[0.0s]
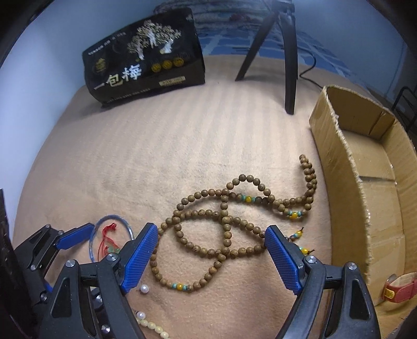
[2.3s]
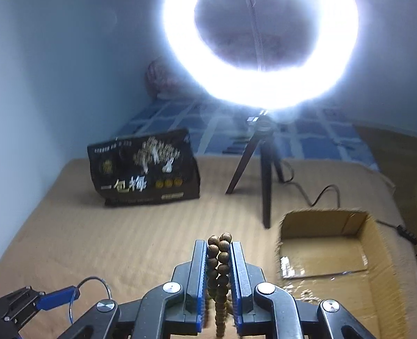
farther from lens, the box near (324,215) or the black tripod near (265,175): the black tripod
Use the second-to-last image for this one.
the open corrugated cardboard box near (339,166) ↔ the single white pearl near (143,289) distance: 20.1 centimeters
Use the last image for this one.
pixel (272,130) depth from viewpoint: 34.3 centimeters
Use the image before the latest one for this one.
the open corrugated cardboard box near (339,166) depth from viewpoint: 10.1 centimeters
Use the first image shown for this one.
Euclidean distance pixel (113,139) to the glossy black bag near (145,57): 15.4 centimeters
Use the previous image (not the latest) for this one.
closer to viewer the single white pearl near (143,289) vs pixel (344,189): pixel (344,189)
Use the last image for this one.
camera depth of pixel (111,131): 88.8 centimeters
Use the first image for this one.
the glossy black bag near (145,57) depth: 19.9 centimeters
